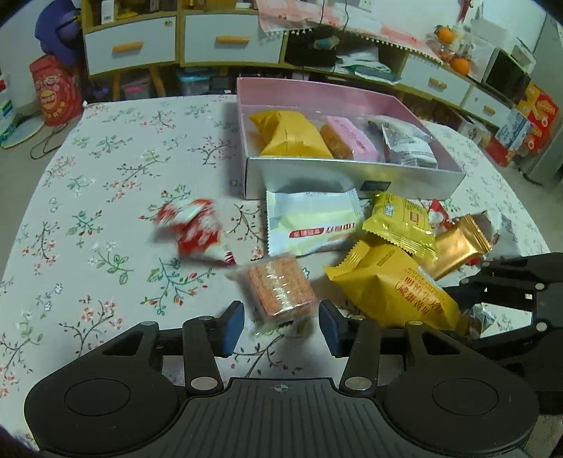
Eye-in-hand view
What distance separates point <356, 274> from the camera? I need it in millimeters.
167 millimeters.

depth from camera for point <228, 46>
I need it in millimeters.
746 millimeters.

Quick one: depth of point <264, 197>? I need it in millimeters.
232 millimeters.

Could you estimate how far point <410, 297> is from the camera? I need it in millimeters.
152 millimeters.

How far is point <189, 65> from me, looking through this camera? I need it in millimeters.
773 millimeters.

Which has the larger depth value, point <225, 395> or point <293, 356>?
Point <293, 356>.

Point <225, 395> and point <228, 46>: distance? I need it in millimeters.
1039 millimeters.

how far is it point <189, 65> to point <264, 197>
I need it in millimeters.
890 millimeters.

